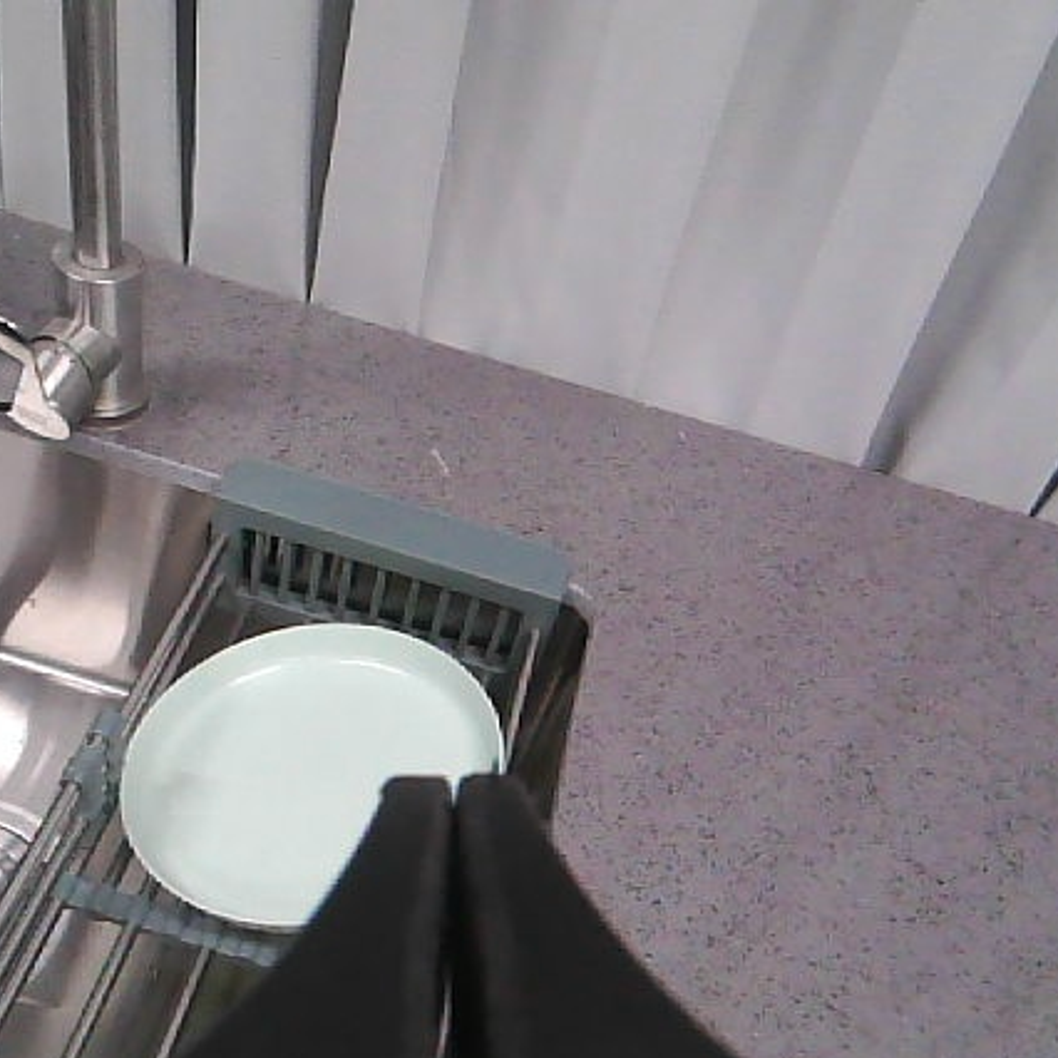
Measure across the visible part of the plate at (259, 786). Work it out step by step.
Actual size ≈ 17.6 cm
Opposite edges: (152, 872), (433, 648)
Size in the image = √((433 - 152)² + (872 - 648)²) = 359 px
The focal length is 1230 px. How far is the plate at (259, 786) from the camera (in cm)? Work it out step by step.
Distance = focal length × actual size / size in the image = 1230 × 17.6 / 359 = 60.3 cm
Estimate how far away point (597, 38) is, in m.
0.629
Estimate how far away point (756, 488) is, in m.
0.729
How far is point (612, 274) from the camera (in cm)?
71.3
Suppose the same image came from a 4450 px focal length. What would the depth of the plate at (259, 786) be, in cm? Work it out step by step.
Distance = focal length × actual size / size in the image = 4450 × 17.6 / 359 = 218.2 cm
